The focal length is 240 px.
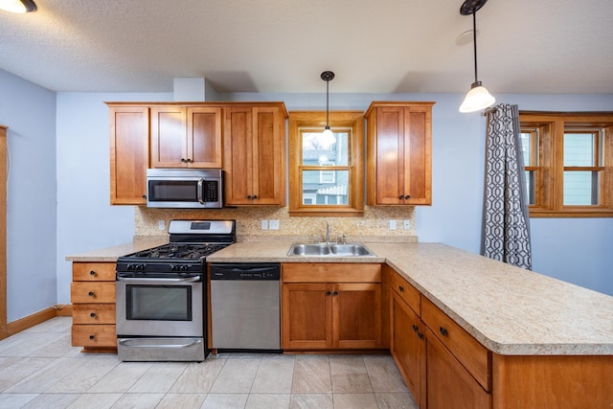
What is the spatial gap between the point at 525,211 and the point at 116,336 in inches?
164

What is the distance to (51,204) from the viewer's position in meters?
2.85

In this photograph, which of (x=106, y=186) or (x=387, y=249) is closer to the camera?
(x=387, y=249)

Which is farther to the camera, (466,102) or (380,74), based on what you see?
(380,74)

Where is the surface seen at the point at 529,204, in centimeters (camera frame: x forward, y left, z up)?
(292, -267, 0)

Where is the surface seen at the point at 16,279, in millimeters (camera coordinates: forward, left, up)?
(2568, 3060, -789)

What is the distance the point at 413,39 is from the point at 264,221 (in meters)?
2.19

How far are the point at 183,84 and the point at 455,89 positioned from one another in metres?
2.96

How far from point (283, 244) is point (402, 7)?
2202 millimetres

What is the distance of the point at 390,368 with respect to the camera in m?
1.99

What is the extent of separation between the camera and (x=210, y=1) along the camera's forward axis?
5.15 ft

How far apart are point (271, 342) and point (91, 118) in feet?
10.7

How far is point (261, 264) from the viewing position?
2096mm

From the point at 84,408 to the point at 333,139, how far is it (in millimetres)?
2720

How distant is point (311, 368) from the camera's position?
199 centimetres

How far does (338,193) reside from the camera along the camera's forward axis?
293 centimetres

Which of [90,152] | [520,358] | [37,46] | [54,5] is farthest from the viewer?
[90,152]

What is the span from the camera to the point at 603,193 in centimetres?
287

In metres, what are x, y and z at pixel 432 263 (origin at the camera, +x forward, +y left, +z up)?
(1.82, -0.94, -0.44)

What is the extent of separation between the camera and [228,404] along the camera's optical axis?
5.41 ft

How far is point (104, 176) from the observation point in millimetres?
2914

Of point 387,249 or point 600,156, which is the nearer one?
point 387,249

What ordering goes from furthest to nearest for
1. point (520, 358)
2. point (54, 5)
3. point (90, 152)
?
point (90, 152) → point (54, 5) → point (520, 358)
